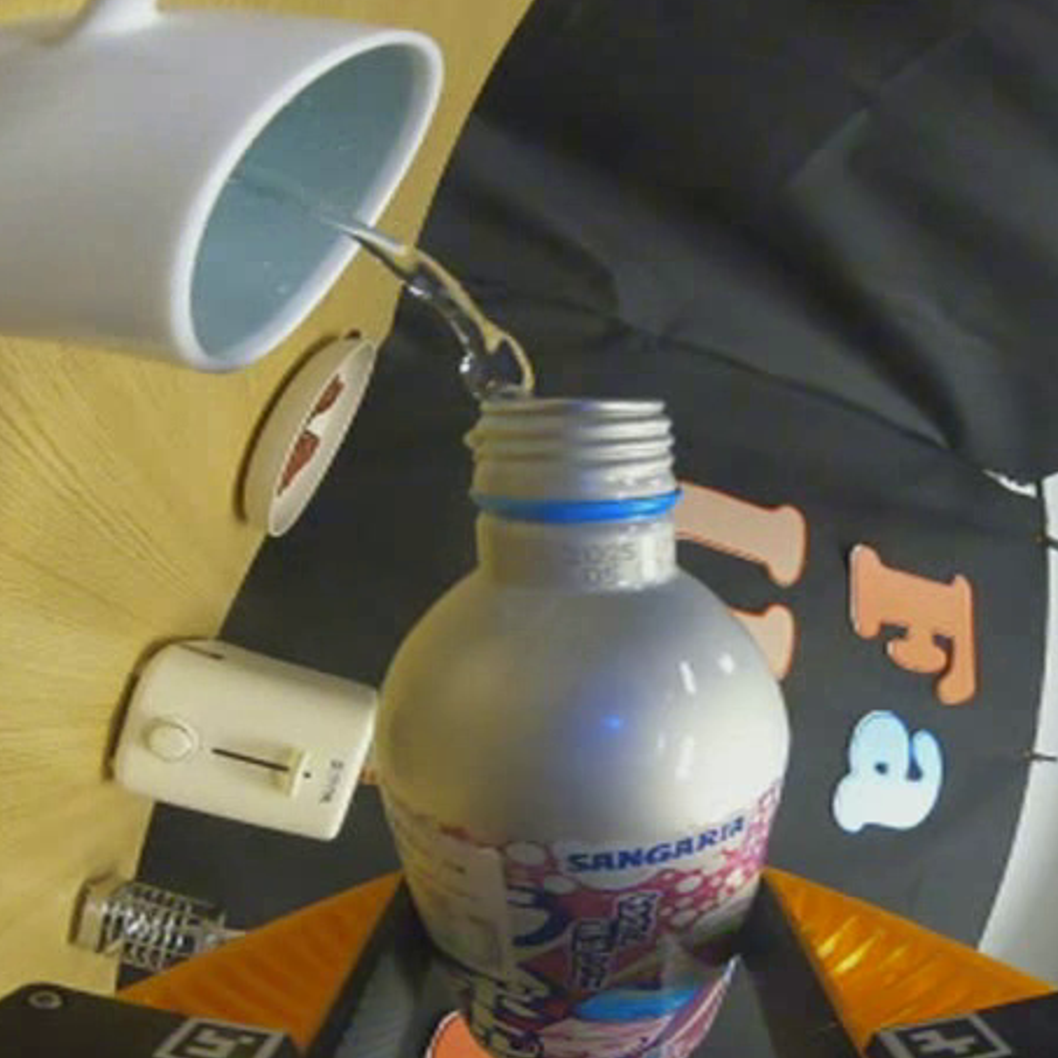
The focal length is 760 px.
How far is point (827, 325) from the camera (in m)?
0.936
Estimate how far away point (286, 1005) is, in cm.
9.3
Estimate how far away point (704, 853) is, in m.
0.104
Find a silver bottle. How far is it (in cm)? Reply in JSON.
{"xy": [580, 699], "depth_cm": 9.7}
